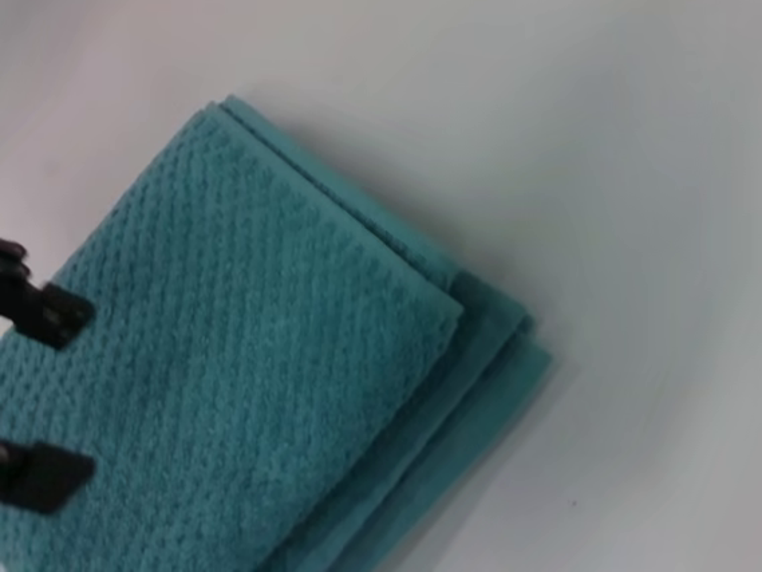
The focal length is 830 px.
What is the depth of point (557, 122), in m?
0.330
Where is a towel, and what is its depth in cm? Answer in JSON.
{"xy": [289, 371], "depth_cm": 32.4}
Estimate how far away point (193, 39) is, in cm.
36.2
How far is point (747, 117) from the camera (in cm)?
32.1
